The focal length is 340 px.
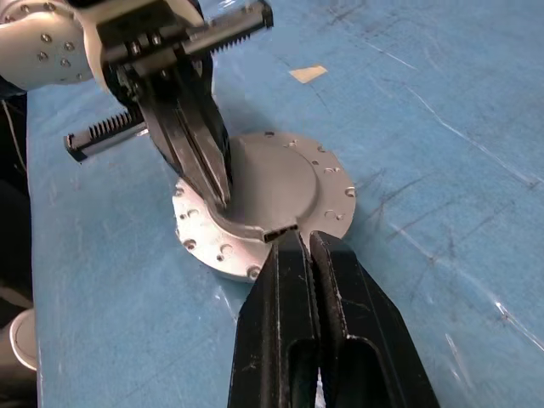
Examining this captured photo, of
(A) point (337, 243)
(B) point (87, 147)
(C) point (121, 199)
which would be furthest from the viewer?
(C) point (121, 199)

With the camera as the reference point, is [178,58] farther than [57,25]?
No

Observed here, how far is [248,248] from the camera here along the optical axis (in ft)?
0.501

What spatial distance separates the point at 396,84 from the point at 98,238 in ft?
0.847

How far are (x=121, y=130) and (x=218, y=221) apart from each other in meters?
0.069

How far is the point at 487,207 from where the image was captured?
182 millimetres

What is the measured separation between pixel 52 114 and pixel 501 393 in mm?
489

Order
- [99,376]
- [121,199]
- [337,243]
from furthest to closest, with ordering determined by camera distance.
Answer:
[121,199] > [99,376] > [337,243]

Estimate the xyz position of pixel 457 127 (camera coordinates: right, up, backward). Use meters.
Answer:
(0.123, 0.051, -0.216)

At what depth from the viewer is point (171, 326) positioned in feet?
0.653

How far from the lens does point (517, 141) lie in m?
0.199

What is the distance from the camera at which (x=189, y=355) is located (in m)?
0.186

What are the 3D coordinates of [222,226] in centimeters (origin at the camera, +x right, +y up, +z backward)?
(-2.2, -1.0, -15.8)

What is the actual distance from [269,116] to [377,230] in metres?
0.136

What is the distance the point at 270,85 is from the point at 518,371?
260 mm

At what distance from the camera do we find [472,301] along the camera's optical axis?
0.159m

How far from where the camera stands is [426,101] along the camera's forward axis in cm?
23.6

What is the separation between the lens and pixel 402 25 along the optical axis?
295 millimetres

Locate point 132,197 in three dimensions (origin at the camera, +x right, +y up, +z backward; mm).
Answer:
(-111, 7, -272)

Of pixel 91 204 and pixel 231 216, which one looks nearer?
pixel 231 216

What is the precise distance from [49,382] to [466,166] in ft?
0.930

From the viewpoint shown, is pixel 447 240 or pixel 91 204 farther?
pixel 91 204

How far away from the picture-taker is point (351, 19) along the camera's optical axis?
0.325 m
